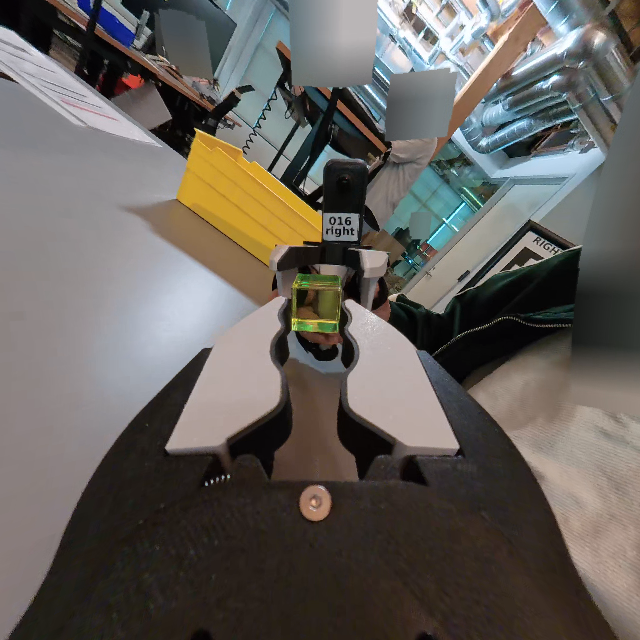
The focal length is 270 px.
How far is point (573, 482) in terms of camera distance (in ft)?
0.62

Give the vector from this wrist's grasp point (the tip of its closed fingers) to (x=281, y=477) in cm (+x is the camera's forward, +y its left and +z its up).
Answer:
(3.6, 2.5, -11.6)

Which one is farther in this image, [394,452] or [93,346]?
[93,346]

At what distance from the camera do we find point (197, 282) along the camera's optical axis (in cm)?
28.7

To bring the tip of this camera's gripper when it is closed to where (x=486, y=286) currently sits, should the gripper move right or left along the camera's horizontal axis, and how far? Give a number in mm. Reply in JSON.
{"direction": "right", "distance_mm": 229}

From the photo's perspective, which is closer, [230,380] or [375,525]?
[375,525]

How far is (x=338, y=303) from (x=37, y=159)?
35.1 centimetres

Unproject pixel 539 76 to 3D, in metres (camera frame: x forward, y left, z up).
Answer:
(2.059, -1.680, 1.864)

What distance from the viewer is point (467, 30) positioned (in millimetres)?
2383

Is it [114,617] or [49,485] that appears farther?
[49,485]

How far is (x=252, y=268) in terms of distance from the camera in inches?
16.20

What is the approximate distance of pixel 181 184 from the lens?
0.40m

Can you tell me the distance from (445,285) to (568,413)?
144.10 inches

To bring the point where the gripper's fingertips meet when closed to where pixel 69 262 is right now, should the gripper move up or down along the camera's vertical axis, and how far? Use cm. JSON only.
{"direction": "up", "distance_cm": 3.3}

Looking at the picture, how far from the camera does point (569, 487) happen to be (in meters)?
0.19

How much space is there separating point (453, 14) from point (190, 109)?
11.539ft

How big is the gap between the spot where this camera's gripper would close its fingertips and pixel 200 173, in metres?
0.36

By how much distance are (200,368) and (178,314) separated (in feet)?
0.56

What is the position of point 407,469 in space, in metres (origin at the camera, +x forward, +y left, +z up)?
(0.064, -0.021, -0.036)

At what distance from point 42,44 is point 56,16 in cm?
46.3

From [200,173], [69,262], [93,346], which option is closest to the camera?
[93,346]

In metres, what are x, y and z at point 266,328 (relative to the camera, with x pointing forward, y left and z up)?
(0.103, 0.021, -0.003)

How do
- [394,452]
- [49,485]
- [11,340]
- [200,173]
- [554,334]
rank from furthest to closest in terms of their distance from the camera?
[200,173] → [554,334] → [11,340] → [49,485] → [394,452]

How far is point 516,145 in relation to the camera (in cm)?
348.0

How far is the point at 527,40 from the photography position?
2.18 m

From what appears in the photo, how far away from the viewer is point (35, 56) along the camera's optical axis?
483 mm

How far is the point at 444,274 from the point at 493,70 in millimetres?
2048
